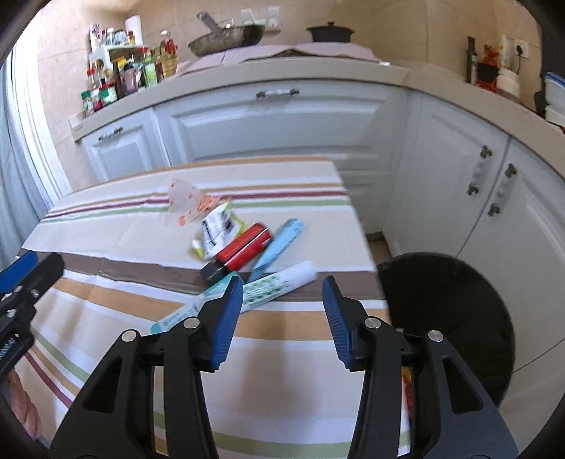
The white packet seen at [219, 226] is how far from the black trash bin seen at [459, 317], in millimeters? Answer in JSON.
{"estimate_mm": 379}
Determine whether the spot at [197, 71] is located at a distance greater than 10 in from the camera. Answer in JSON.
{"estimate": true}
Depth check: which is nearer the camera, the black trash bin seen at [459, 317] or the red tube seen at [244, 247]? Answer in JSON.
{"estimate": "red tube"}
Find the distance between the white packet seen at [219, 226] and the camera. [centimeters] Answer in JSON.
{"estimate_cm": 19.8}
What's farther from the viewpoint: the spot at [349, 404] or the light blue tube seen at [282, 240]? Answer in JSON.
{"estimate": "light blue tube seen at [282, 240]"}
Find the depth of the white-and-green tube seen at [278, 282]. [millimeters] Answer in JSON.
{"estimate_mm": 158}
